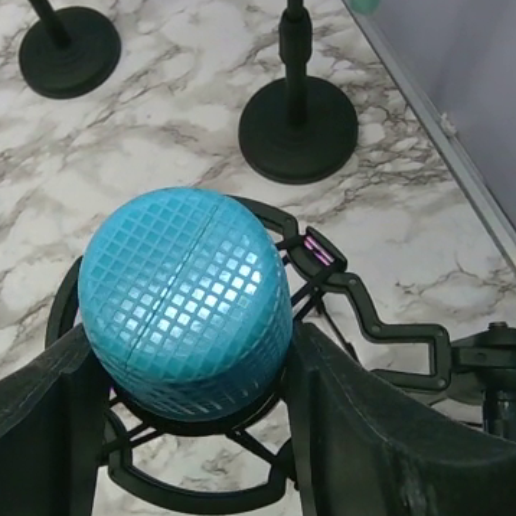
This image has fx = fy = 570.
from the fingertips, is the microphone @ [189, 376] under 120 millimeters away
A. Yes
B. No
A
